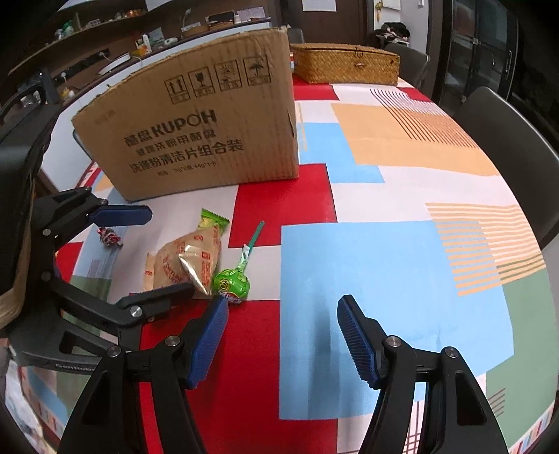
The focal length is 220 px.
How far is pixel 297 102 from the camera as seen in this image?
338 millimetres

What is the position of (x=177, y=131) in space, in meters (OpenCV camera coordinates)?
(-0.094, -0.097, 0.157)

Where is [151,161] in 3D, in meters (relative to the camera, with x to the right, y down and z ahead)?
(-0.137, -0.083, 0.183)

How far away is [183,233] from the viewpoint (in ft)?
0.653

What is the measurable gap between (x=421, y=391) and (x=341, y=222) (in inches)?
6.19

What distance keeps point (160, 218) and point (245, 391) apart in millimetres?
196

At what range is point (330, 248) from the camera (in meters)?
0.173

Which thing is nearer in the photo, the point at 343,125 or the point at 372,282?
the point at 372,282

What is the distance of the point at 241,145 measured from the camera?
178 mm

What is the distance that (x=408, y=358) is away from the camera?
2.49 inches

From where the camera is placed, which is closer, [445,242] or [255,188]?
[445,242]

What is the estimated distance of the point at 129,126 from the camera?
0.141 metres

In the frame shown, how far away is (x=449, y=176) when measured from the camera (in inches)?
8.09

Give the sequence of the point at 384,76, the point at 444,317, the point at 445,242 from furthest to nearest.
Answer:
the point at 384,76 → the point at 445,242 → the point at 444,317

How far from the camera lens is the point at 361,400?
0.354 feet

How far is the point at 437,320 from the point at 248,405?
0.153 meters

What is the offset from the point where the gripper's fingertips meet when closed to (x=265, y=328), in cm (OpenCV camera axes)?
(-1.4, 2.6, 1.5)

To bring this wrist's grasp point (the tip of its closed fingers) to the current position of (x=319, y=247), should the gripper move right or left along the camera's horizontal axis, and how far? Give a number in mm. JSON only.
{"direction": "right", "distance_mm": 28}

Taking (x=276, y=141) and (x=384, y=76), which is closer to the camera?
(x=276, y=141)

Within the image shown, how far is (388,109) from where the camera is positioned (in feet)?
1.002

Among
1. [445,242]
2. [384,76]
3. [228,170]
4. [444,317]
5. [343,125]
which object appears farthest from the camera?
[384,76]

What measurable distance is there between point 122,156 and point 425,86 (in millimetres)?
2111

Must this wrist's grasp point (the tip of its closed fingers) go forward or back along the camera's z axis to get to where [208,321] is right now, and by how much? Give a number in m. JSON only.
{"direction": "back", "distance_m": 0.035}

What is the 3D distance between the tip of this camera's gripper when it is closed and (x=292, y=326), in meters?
0.028

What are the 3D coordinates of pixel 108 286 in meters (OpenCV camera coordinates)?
(-0.193, 0.051, 0.176)

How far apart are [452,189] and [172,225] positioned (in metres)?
0.323

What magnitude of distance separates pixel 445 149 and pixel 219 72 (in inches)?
12.45
